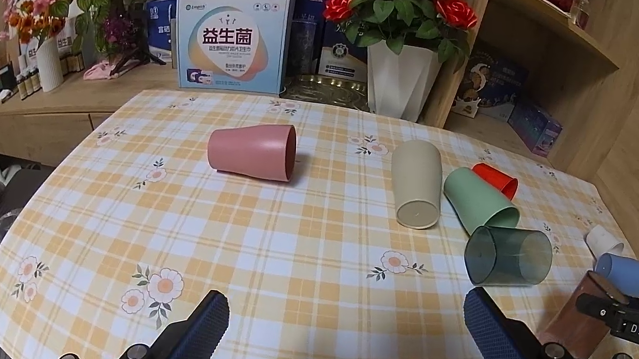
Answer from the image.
- Which is farther out, the green cup near column 479, row 203 or the red cup near column 498, row 179?
- the red cup
- Do you know how wide the beige cup near column 416, row 160 is, in meters?
- 0.061 metres
- Please tell me the depth of the beige cup near column 416, row 160 as seen from the camera. (Unit: meters)
- 0.359 metres
